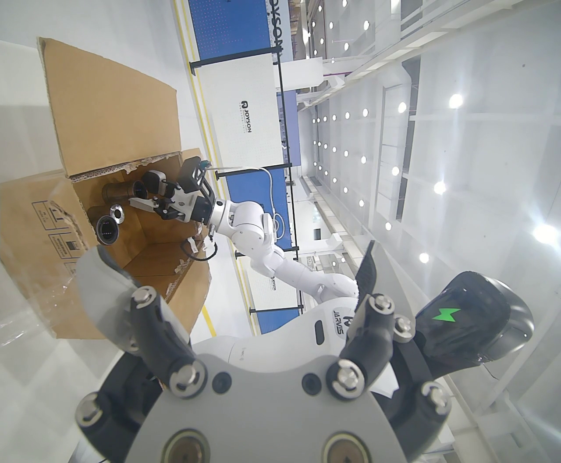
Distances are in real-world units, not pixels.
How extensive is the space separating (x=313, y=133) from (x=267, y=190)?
675.1 cm

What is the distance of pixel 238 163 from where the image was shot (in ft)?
9.710

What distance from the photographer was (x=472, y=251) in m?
4.440

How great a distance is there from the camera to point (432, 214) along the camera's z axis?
5.273 meters

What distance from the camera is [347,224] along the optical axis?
8.258m

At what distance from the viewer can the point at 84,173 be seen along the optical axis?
213 millimetres

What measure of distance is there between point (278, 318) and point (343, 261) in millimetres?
4216

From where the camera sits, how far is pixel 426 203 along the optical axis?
537.6cm

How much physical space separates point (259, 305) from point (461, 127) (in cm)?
570.9

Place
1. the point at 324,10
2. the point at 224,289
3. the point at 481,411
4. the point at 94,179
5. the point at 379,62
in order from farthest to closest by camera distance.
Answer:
the point at 324,10 > the point at 379,62 > the point at 481,411 > the point at 224,289 > the point at 94,179

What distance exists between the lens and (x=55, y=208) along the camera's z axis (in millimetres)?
206

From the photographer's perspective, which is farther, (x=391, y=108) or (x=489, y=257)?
(x=391, y=108)

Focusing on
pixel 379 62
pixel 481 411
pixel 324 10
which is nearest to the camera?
pixel 481 411

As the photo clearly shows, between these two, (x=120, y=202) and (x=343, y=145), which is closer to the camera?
(x=120, y=202)

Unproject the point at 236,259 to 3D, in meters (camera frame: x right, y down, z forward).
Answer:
(-0.584, 0.438, 3.820)

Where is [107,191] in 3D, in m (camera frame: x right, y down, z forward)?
(-0.328, -0.089, 0.416)

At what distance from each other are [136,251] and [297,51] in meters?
9.649

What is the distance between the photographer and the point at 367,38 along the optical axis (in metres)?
5.548

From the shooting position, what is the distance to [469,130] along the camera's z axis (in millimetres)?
4057

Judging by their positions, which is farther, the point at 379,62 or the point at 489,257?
the point at 379,62

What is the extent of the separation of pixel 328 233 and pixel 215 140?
20.540 feet

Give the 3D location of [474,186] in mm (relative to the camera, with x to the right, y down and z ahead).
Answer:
(4388, -1028, 4209)

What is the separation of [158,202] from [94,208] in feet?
0.376
